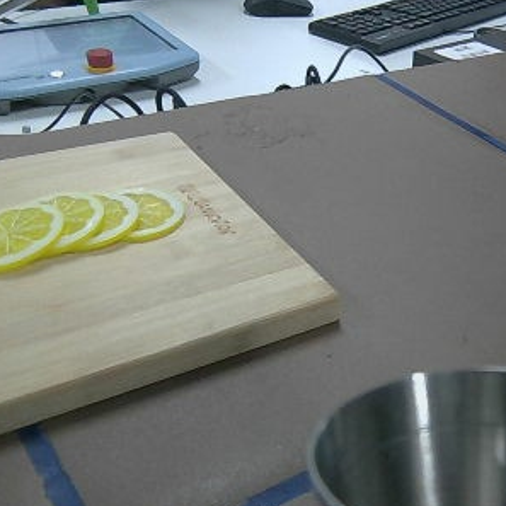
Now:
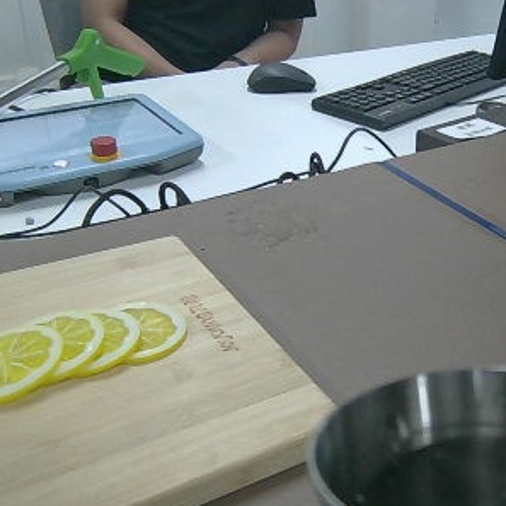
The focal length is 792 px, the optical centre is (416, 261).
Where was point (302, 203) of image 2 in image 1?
[298, 109]
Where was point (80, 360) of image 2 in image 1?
[81, 235]
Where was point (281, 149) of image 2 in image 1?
[278, 67]
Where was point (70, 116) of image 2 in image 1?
[65, 30]
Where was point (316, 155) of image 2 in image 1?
[312, 68]
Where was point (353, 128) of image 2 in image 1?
[349, 48]
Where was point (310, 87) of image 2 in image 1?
[308, 12]
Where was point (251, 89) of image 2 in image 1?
[248, 11]
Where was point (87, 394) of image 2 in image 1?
[87, 266]
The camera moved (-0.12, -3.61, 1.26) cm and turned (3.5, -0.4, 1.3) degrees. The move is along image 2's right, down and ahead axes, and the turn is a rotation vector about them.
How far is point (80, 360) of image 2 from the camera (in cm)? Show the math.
In image 1: (81, 235)
Lens distortion: small
Without the rotation = (81, 235) rotated by (-3.5, 0.4, -1.3) degrees = (87, 291)
Disparity in y = 291 - 360 = -69 px
Pixels from centre = 291 - 261 = 30 px
Depth = (focal length * move down - pixels from centre * move ahead) / disparity = (792 * (-3.61) - 30 * 1.26) / (-69) = (-2859.12 - 37.8) / (-69) = -2896.92 / (-69) = 42.0 cm
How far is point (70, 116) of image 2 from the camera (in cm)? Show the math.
In image 1: (65, 30)
Lens distortion: small
Without the rotation = (65, 30) rotated by (-3.5, 0.4, -1.3) degrees = (72, 90)
Disparity in y = 90 - 116 = -26 px
Pixels from centre = 90 - 261 = -171 px
Depth = (focal length * move down - pixels from centre * move ahead) / disparity = (792 * (-3.61) - (-171) * 1.26) / (-26) = (-2859.12 - (-215.46)) / (-26) = -2643.66 / (-26) = 101.7 cm
